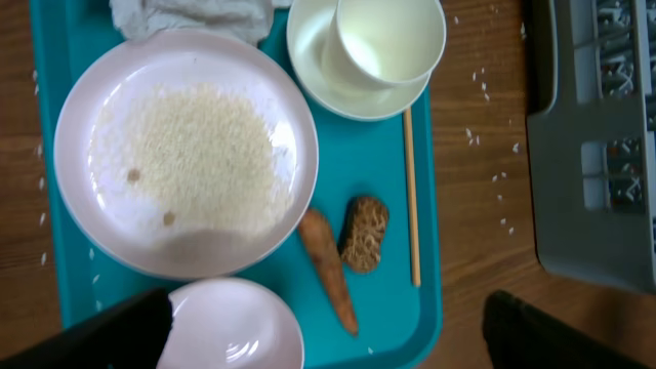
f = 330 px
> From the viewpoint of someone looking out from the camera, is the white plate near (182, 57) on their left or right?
Left
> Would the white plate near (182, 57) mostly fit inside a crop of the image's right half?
No
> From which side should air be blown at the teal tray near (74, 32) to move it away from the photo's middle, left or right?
Right
